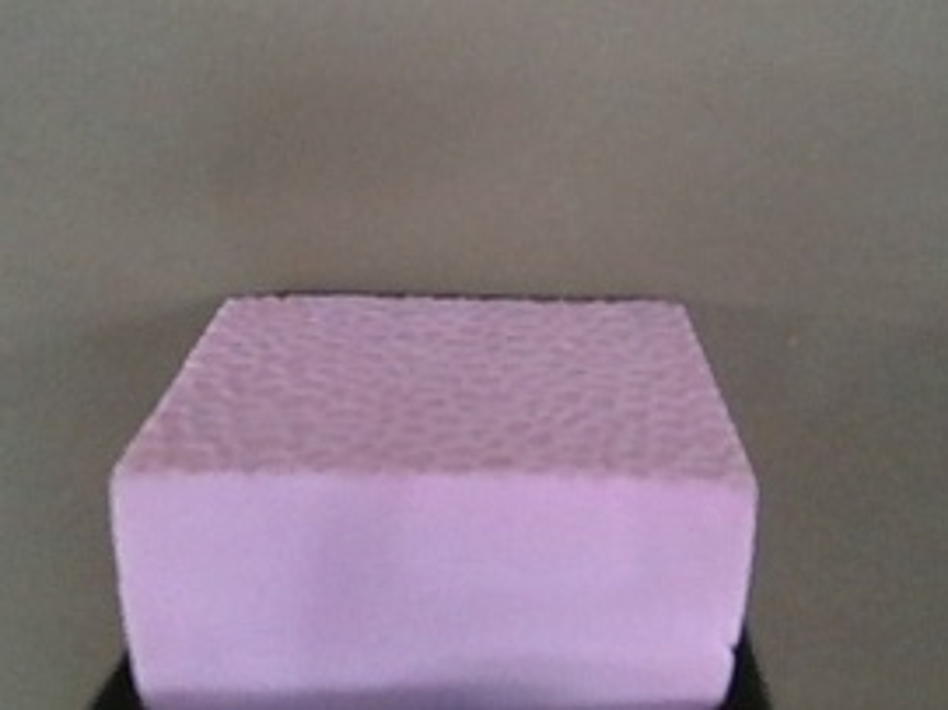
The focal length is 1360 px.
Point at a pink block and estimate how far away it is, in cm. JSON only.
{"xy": [439, 536], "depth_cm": 12.7}
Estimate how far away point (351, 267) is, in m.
0.179
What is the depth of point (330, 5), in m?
0.167
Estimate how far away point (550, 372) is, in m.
0.154
